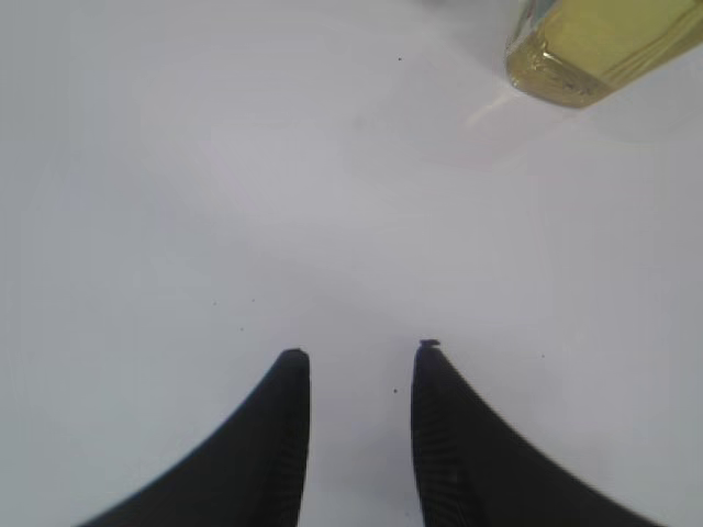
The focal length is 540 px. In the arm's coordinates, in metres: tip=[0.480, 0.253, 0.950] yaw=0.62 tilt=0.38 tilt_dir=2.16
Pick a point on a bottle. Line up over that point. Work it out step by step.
Bottle: pixel (599, 49)
Going straight down, the gripper lands at: (353, 303)
Error right in the picture ≈ 0.110 m
Error up in the picture ≈ 0.123 m
Picture right, in the arm's axes = (cos(yaw), sin(yaw)) = (cos(0.62), sin(0.62)) = (0.814, 0.581)
Picture up, in the arm's axes = (-sin(yaw), cos(yaw)) = (-0.581, 0.814)
Move = error right × picture right + error up × picture up = 0.110 × (0.814, 0.581) + 0.123 × (-0.581, 0.814) = (0.018, 0.164) m
New position = tip + move = (0.480, 0.253) + (0.018, 0.164) = (0.498, 0.417) m
Length of the move = √(0.018² + 0.164²) = 0.165 m
Lined up to begin with (within 0.02 m)? 0.165 ≥ 0.02, so no
